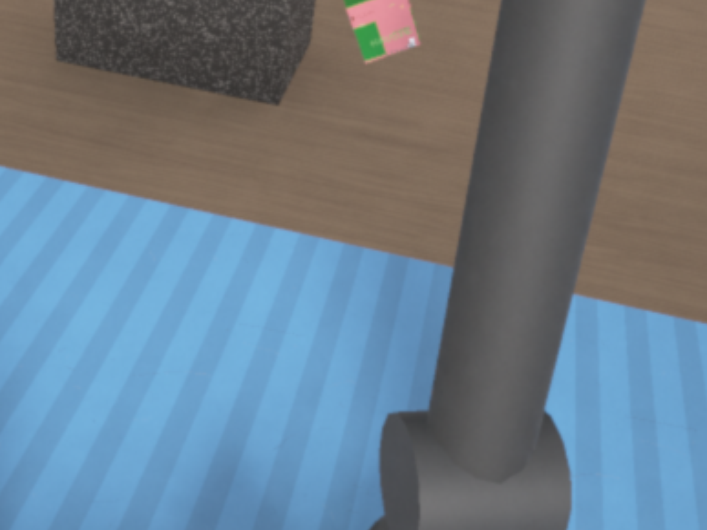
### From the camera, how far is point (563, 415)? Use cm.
71.2 cm.

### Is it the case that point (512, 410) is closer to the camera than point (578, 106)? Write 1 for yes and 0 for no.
0

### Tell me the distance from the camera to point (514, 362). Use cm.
44.5 cm.

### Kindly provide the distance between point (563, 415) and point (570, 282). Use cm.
29.7 cm.

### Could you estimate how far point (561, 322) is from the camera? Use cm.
44.7 cm.

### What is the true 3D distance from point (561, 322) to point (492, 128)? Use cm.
9.7 cm.

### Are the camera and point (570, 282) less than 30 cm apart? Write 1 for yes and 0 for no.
0

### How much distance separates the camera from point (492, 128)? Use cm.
40.2 cm.

